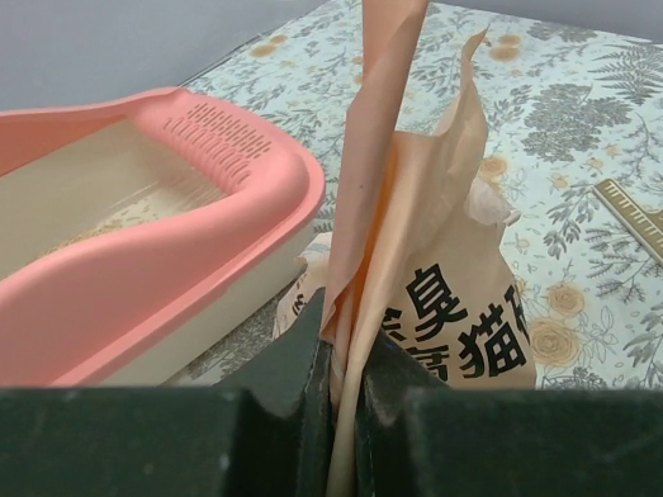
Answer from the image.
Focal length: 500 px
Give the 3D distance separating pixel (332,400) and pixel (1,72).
Approximately 666 mm.
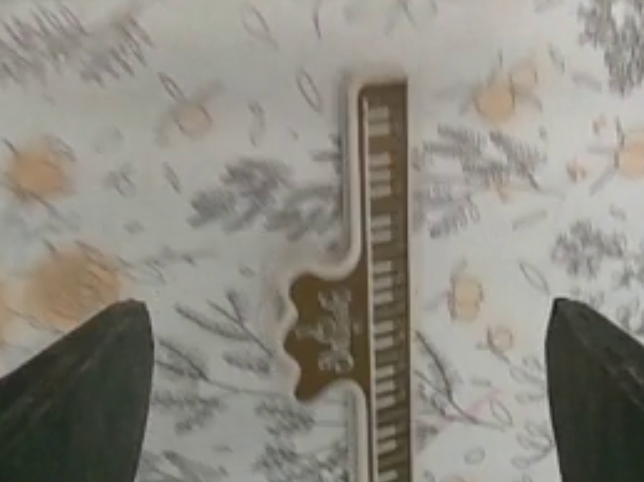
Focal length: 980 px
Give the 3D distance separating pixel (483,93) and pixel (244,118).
Approximately 71 mm.
